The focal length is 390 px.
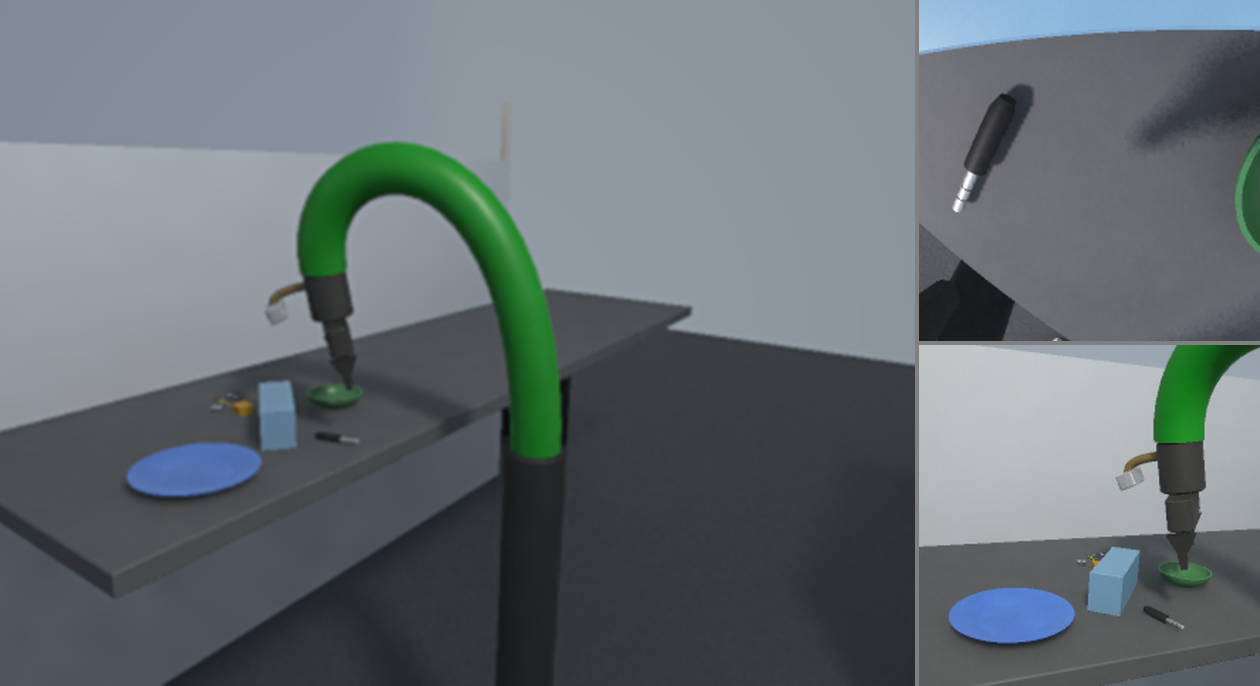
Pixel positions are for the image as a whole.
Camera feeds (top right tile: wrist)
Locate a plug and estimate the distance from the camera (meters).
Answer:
(986, 145), 0.181 meters

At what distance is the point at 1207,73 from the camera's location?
167mm

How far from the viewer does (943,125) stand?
193mm

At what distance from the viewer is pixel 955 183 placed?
0.207 m

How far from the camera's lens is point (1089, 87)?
177 mm

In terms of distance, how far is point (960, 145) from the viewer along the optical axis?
197mm

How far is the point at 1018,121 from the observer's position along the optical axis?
18.8 cm

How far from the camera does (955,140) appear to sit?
196mm
